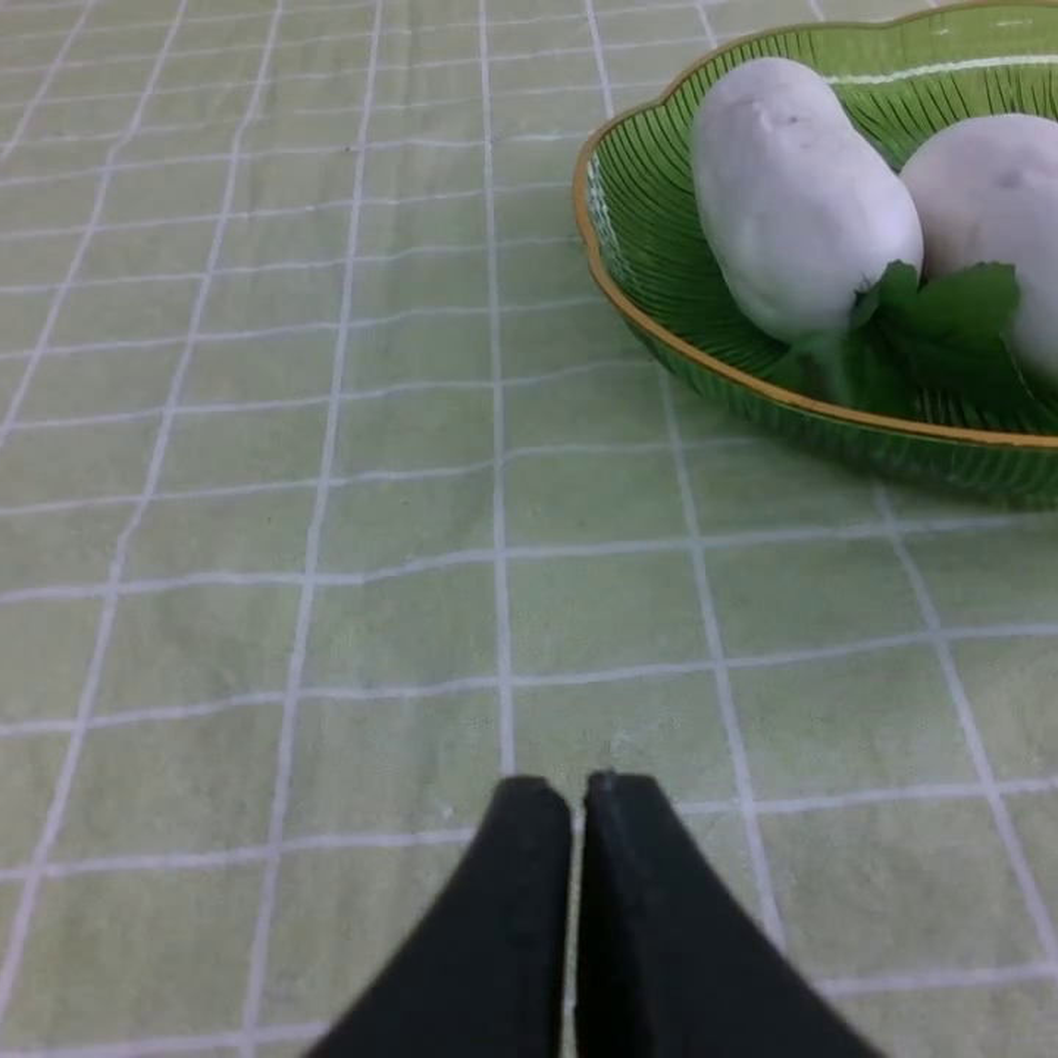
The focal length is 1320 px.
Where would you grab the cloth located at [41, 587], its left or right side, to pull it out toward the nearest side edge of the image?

left

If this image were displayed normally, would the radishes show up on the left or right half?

right

